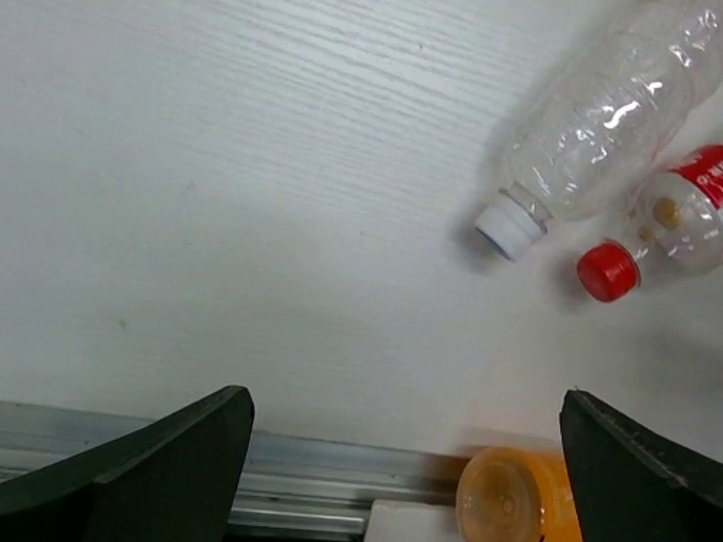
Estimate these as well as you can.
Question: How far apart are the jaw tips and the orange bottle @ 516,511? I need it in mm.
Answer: 158 millimeters

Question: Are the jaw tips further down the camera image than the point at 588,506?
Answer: no

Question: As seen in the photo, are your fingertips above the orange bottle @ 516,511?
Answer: yes

